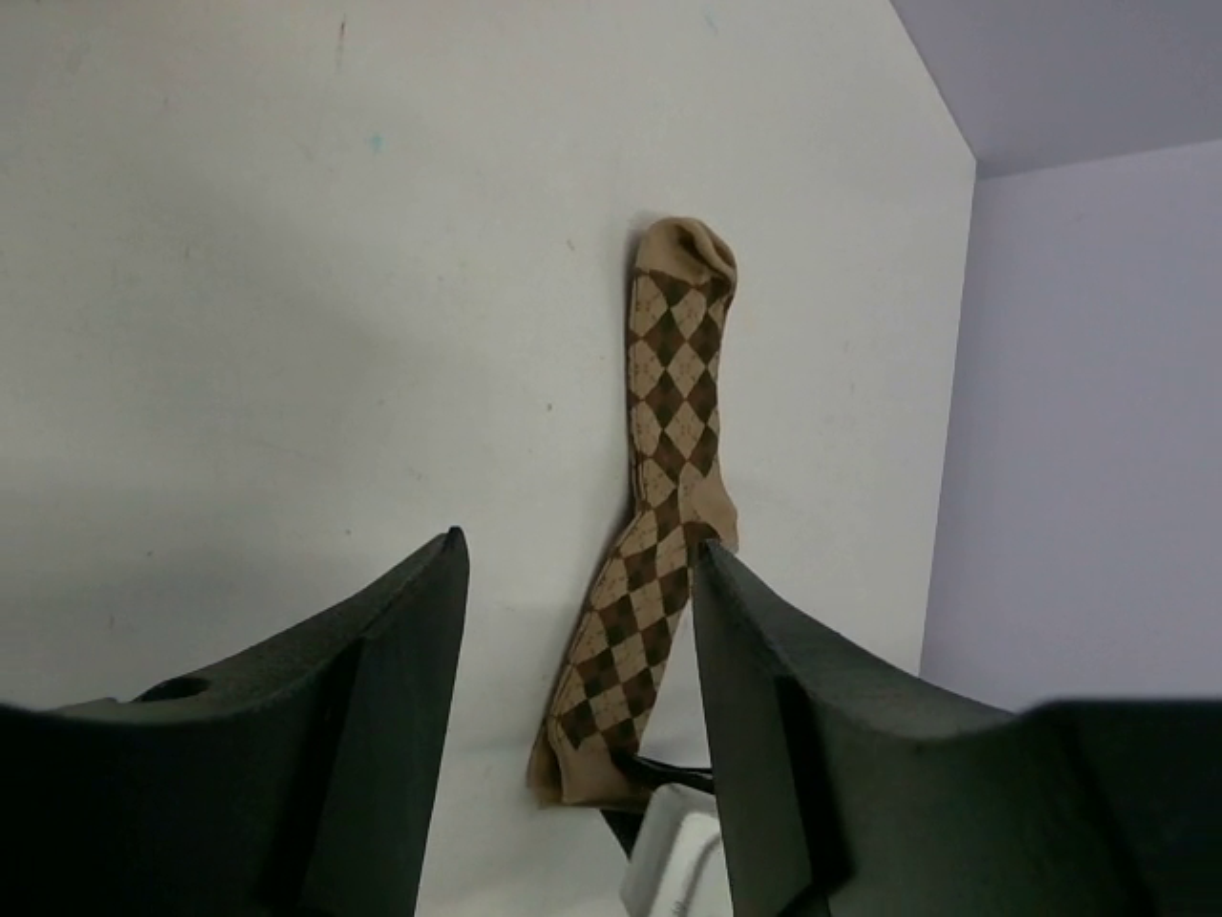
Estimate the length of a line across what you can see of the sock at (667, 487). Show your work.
Physical size ~ 30.1 cm
Endpoints: (601, 808), (719, 241)
Size in pixels = sqrt((719 - 601)**2 + (808 - 241)**2) = 579 px
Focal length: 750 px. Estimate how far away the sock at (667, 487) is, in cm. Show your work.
Depth = focal length * physical size / size in pixels = 750 * 30.1 / 579 = 39.0 cm
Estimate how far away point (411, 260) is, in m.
0.29
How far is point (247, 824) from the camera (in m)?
0.06
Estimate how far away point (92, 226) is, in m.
0.21
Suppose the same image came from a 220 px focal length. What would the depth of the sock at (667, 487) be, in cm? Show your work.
Depth = focal length * physical size / size in pixels = 220 * 30.1 / 579 = 11.4 cm
